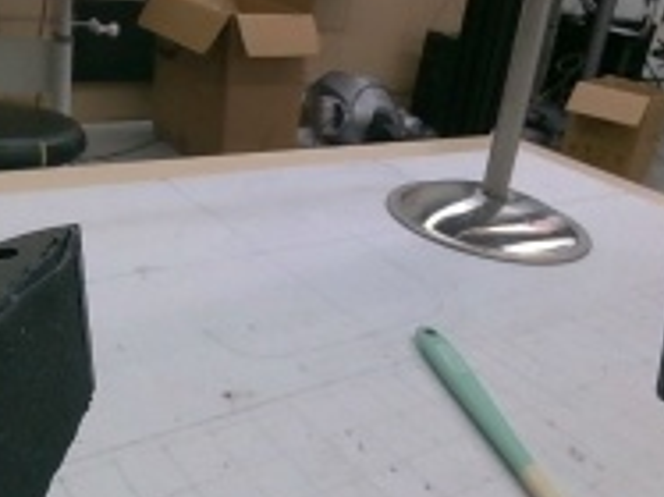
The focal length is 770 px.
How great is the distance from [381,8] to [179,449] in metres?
3.176

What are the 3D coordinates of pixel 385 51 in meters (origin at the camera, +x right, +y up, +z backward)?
(0.228, 0.860, -3.354)

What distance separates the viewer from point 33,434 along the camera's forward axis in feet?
0.261

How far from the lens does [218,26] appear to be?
2.303 m

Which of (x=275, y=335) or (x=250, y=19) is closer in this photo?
(x=275, y=335)

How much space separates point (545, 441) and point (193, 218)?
0.263 m

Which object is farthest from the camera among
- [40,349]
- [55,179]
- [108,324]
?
[55,179]

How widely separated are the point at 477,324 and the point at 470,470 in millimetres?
125

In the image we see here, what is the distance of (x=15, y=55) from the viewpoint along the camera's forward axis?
2032mm

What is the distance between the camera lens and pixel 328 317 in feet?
1.327

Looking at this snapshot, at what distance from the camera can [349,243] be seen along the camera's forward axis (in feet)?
1.632

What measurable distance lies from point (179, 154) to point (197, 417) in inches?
96.31

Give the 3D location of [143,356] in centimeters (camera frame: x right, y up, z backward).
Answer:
(-8.5, -4.8, -34.4)

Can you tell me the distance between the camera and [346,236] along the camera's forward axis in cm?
50.9

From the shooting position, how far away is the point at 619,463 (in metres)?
0.327

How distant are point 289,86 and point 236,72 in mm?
211

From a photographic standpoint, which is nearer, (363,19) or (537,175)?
(537,175)

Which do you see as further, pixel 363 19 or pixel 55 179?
pixel 363 19

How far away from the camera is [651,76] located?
4.166 m

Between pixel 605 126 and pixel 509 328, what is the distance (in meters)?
2.874

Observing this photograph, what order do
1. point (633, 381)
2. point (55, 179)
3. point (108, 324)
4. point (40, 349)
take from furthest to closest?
point (55, 179)
point (633, 381)
point (108, 324)
point (40, 349)

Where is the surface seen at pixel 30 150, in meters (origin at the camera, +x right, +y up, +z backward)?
(-0.480, 0.155, -1.202)

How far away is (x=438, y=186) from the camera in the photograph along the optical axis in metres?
0.614
